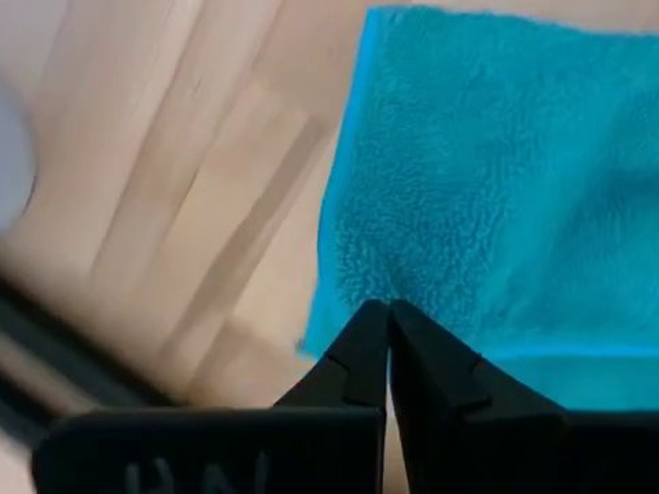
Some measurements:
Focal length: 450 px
Query: Which is closer: point (x=220, y=190), point (x=619, y=140)?
Result: Point (x=619, y=140)
Query: Which is the more faraway one, point (x=195, y=302) or point (x=349, y=74)?
Result: Point (x=195, y=302)
Query: Find the depth of point (x=345, y=63). Answer in cm. No need to be exact.
Result: 19 cm
Query: How far from point (x=13, y=257) is point (x=220, y=190) (cm)? No need to be exact.
Result: 13 cm
Query: Please compute the straight-line distance between point (x=401, y=416) and point (x=195, y=302). Answer in cm. No need to be exact.
Result: 15 cm
Query: If I'm looking through this camera, how far away is point (x=401, y=416) (cm)? No need to be exact.
Result: 9 cm
Query: Depth estimate for point (x=13, y=257), please. Answer in cm. No need to be exact.
Result: 24 cm
